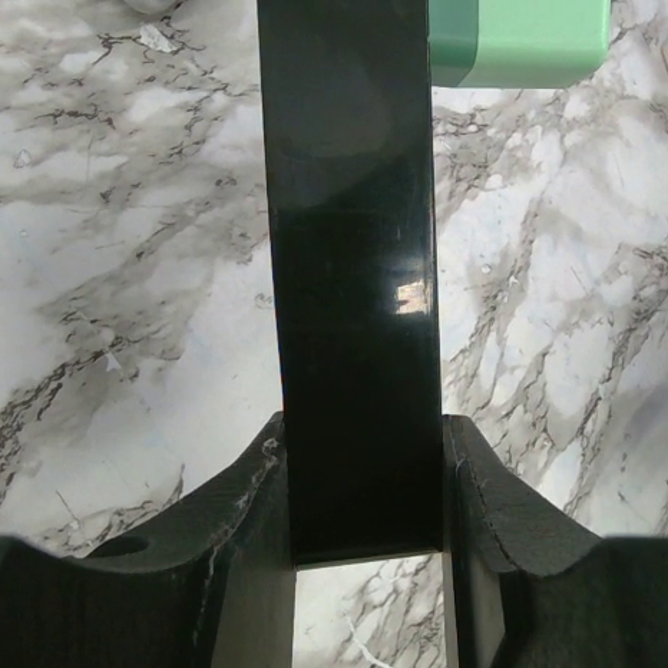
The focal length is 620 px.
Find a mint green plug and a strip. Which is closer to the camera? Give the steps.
Mint green plug: pixel (521, 36), depth ≈ 13.8 cm
Strip: pixel (349, 258), depth ≈ 11.7 cm
Comparison: 11.7 < 13.8
Closer: strip
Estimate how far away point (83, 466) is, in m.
0.20
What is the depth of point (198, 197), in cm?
23.1
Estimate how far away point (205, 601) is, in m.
0.07
